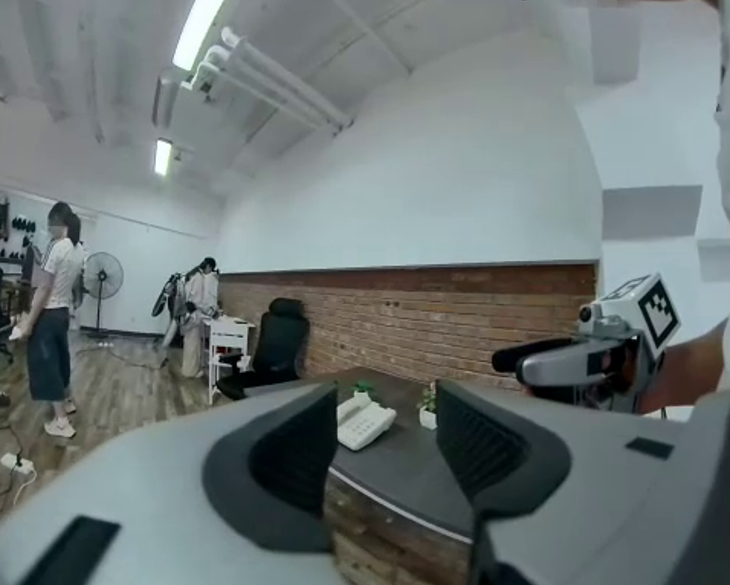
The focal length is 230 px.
Where in the image can you see the telephone?
(x=364, y=420)

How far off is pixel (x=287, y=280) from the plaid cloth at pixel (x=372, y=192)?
Can't see any plaid cloth.

What depth does the camera see pixel (x=216, y=217) at?
4.17 m.

